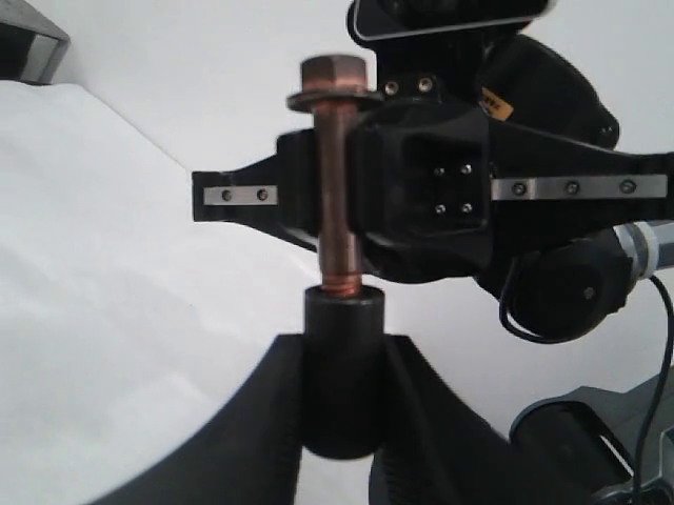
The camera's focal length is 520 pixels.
> Quick one: depth of the bolt at (x=334, y=179) (inches)?
4.2
> distance from camera to the black sleeve at (x=342, y=384) (inches)?
4.1
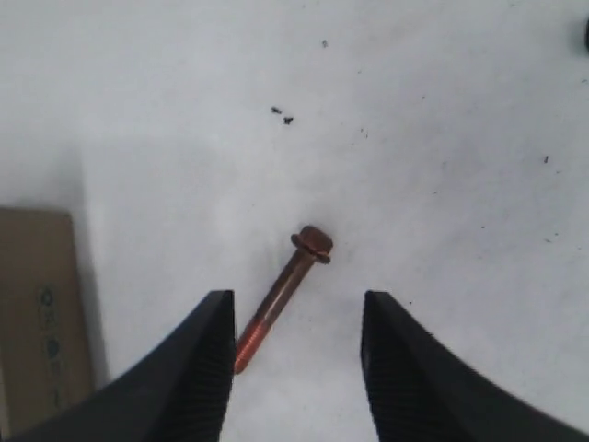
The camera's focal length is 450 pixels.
> Quick one: depth of pixel (x=324, y=369) (inches)?
8.2
> distance from camera to the rusty bolt at (x=284, y=293) (inches)?
8.2
